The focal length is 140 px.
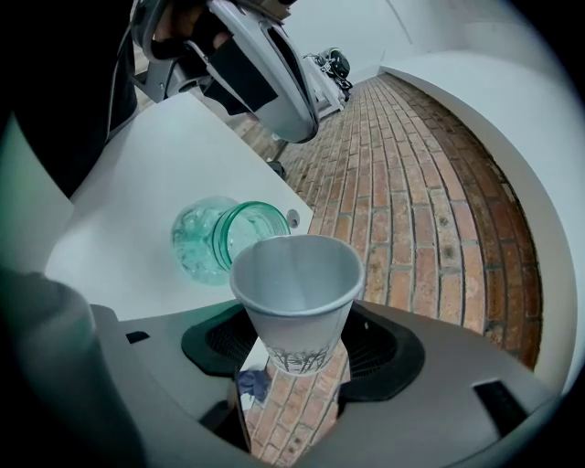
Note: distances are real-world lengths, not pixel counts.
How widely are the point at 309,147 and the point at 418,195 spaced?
88.9 centimetres

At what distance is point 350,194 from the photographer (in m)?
0.48

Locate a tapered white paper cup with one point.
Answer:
(294,297)

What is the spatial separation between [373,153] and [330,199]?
0.29m

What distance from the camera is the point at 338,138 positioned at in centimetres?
76.8

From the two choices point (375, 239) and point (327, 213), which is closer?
point (375, 239)

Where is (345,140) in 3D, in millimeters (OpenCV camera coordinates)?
(270, -546, 708)

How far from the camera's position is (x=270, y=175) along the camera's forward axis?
0.39 m

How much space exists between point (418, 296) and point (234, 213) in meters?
0.35

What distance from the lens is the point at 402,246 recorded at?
0.29m

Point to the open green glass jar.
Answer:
(212, 239)

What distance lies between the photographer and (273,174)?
405mm

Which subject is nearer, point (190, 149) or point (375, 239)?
point (190, 149)

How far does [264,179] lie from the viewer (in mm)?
379

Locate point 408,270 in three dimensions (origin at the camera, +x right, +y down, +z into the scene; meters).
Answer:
(0.247, 0.086, 0.261)

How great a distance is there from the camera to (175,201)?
215 mm

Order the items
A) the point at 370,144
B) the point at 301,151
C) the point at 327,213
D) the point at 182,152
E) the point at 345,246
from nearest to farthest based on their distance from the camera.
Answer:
the point at 345,246, the point at 182,152, the point at 327,213, the point at 370,144, the point at 301,151

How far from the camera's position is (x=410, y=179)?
0.35 m

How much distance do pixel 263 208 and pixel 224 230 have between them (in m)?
0.03
